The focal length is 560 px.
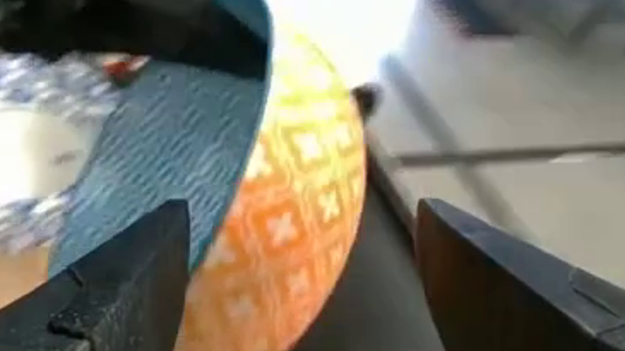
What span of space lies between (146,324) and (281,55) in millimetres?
77

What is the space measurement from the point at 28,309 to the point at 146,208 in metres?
0.12

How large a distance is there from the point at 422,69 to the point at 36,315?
2.94 metres

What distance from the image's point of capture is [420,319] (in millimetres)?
555

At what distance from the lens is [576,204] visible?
2.41 metres

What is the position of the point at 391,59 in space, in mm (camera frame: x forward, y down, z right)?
(2887, -602, 399)

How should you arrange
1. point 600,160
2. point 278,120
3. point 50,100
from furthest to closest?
point 600,160
point 50,100
point 278,120

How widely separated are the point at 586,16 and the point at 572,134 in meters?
1.30

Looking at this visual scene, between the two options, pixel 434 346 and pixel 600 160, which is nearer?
pixel 434 346

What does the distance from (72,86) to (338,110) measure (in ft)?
1.43

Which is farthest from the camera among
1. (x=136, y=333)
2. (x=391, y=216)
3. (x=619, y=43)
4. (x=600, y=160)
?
(x=619, y=43)

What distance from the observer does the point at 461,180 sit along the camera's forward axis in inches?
91.88

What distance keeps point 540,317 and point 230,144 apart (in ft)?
0.40

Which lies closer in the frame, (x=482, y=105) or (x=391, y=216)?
(x=391, y=216)

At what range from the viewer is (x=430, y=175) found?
2.31m

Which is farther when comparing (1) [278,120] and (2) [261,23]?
(2) [261,23]

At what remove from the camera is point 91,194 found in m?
0.20

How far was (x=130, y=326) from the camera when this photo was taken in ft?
0.23

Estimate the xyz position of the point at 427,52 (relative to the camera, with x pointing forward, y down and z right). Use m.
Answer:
(3.039, -0.668, 0.612)

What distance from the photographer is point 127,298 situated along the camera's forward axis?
68 millimetres

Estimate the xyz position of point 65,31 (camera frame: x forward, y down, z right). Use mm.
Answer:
(169, -46, -79)

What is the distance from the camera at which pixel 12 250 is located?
0.39 m

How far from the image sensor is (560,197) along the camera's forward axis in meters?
2.41
